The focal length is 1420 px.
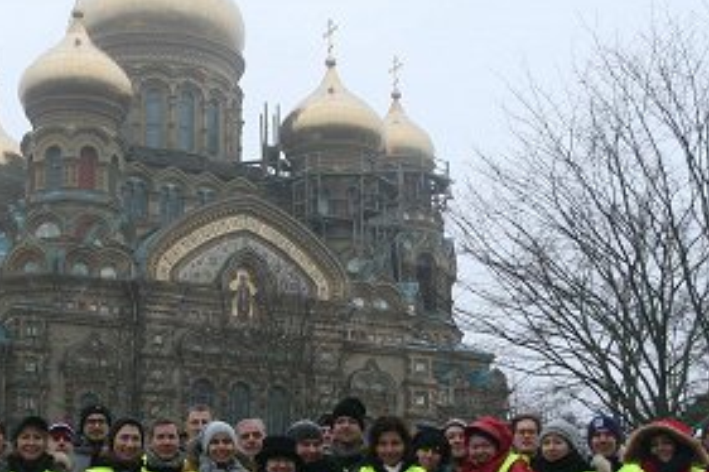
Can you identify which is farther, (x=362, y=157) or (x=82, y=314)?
(x=362, y=157)

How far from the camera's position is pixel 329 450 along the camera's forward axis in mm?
9177

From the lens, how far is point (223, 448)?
885cm

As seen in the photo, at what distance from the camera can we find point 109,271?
43.9 metres

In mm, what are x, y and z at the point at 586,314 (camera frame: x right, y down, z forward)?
(2903, 995, 18236)

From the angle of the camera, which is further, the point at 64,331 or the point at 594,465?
the point at 64,331

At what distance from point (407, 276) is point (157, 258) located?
1321 cm

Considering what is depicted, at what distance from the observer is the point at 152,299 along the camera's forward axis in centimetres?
4333

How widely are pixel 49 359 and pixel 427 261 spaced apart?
1888cm

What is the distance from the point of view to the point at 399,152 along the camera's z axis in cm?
5849

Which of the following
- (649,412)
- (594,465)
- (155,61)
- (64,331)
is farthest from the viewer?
(155,61)

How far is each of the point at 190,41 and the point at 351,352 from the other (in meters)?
14.3

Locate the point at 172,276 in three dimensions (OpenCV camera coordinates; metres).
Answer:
(-5.68, 1.25, 44.28)

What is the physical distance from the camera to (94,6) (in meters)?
53.0

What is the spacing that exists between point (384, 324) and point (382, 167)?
34.7ft

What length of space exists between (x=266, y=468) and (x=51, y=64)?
40212 mm

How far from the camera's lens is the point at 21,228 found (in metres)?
44.6

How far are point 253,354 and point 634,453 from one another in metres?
27.7

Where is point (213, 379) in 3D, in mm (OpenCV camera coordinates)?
(-4104, 4177, 41100)

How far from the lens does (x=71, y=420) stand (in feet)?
133

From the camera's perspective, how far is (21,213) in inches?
1811

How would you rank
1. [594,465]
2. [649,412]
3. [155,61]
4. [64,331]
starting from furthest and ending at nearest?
[155,61], [64,331], [649,412], [594,465]

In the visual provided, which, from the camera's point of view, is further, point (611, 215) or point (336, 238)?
point (336, 238)
